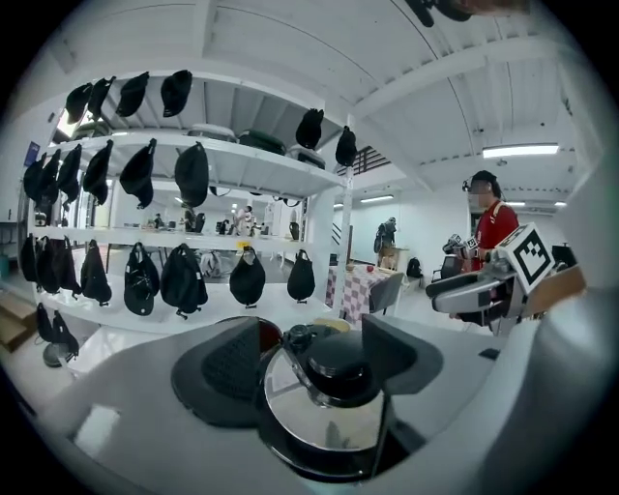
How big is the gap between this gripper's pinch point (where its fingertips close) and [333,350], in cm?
9.6

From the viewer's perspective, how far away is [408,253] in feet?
11.896

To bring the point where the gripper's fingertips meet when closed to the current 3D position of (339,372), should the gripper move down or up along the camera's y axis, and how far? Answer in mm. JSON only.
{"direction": "down", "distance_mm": 87}

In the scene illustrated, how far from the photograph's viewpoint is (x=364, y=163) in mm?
3870

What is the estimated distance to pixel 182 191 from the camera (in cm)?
42.4

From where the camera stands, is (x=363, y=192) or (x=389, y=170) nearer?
(x=389, y=170)

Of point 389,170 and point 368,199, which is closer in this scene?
point 389,170

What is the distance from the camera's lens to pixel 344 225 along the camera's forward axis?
896mm

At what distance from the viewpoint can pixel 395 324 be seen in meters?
0.065

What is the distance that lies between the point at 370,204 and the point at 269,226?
3.648 m

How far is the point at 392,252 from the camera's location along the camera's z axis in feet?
12.454

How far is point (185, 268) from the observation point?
1.488ft

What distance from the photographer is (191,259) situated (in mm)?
467

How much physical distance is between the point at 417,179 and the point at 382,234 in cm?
180.5

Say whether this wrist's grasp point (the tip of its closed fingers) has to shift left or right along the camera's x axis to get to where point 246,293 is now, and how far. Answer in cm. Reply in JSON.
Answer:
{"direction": "left", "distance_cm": 27.6}

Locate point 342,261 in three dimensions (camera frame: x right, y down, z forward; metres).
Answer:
(0.195, 0.096, 0.904)

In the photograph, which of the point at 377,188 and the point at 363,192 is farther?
the point at 363,192

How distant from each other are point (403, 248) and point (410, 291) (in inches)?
46.61

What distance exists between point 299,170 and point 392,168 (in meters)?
3.598

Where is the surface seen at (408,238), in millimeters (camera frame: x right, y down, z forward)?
(2794, -231, 3778)

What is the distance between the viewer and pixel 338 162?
33.45 inches

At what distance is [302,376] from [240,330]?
14.0cm

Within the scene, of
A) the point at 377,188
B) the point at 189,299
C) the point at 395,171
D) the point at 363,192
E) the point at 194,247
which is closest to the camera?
the point at 189,299

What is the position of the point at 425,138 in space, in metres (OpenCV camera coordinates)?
(1.893, -1.805, 1.744)

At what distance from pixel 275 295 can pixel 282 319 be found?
0.335 metres

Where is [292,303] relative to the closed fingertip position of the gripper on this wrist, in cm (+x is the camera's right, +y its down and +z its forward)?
(-13.8, 33.1, 83.4)

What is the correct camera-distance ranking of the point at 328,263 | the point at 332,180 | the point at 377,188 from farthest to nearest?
1. the point at 377,188
2. the point at 328,263
3. the point at 332,180
